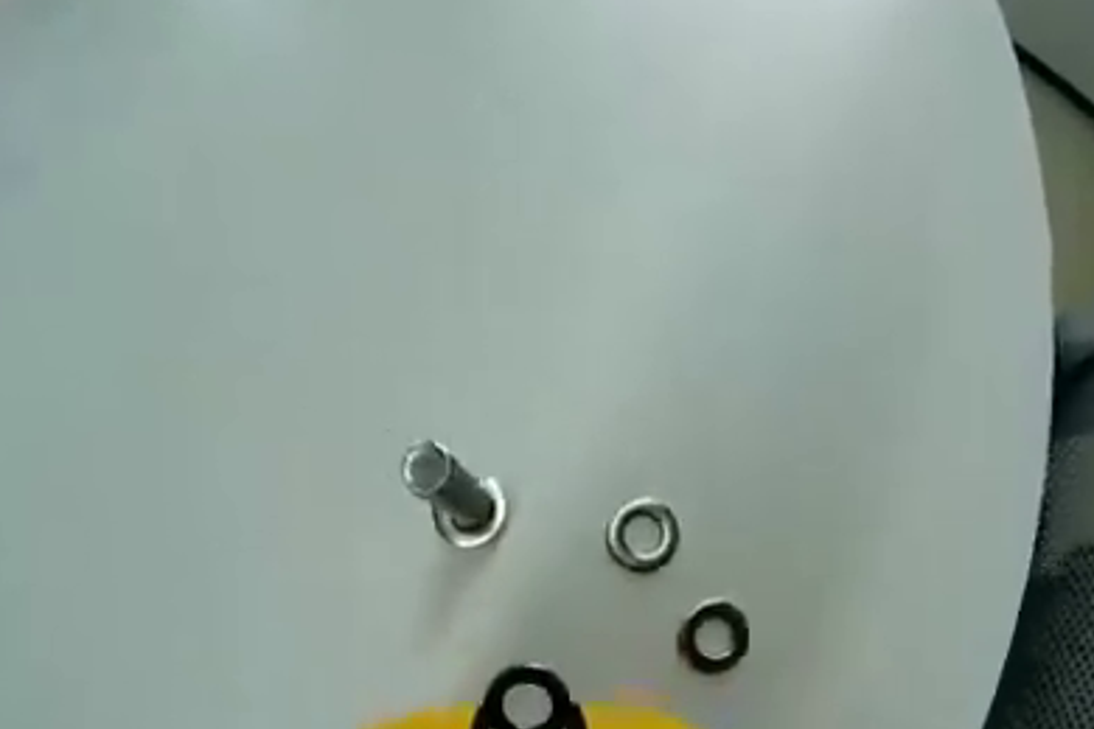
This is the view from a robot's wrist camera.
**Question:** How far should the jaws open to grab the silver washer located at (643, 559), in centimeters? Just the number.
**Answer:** 1.9

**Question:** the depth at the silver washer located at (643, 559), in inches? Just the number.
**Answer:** 6.1

